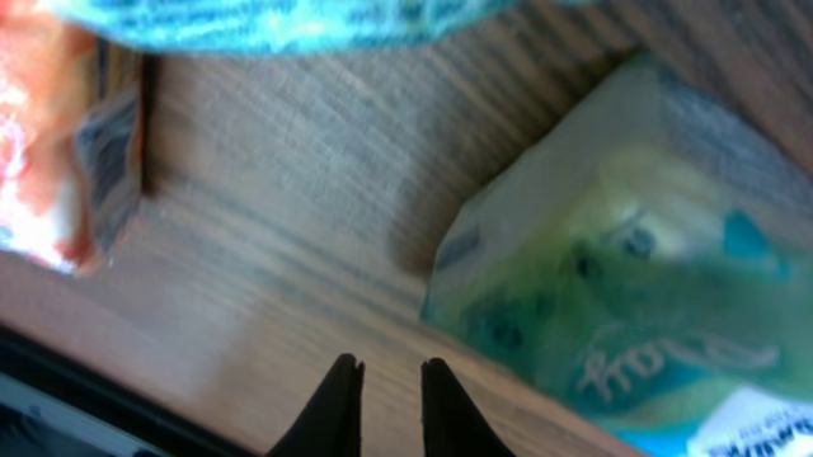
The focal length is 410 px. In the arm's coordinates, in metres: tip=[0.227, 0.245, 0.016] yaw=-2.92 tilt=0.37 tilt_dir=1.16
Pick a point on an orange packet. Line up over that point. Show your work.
Orange packet: pixel (71, 127)
Where the gripper would land: (422, 300)
Gap right in the picture ≈ -0.057 m
Gap up in the picture ≈ 0.056 m
Picture right, in the arm's axes = (cos(yaw), sin(yaw)) = (cos(-2.92), sin(-2.92)) = (-0.976, -0.220)
Picture up, in the arm's axes = (-sin(yaw), cos(yaw)) = (0.220, -0.976)
Move = gap right × picture right + gap up × picture up = -0.057 × (-0.976, -0.220) + 0.056 × (0.220, -0.976) = (0.068, -0.042) m
New position = tip + move = (0.227, 0.245) + (0.068, -0.042) = (0.295, 0.203) m
Length of the move = √(0.068² + (-0.042)²) = 0.080 m
Lined up to begin with (within 0.02 m)? 0.080 ≥ 0.02, so no
